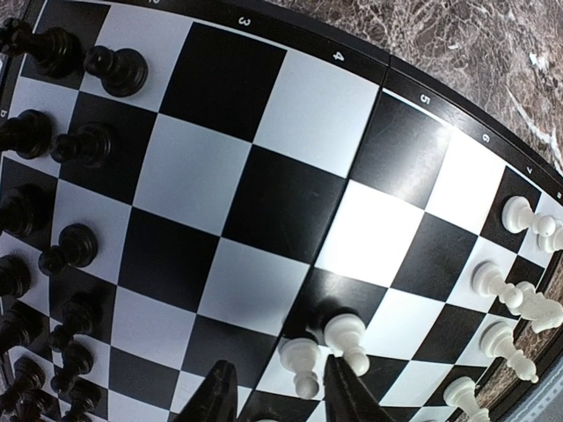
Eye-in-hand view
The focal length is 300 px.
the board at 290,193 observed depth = 9.5 cm
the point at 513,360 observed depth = 9.9 cm
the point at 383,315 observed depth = 10.9 cm
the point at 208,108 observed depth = 8.7 cm
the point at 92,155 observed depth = 8.0 cm
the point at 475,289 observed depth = 10.7 cm
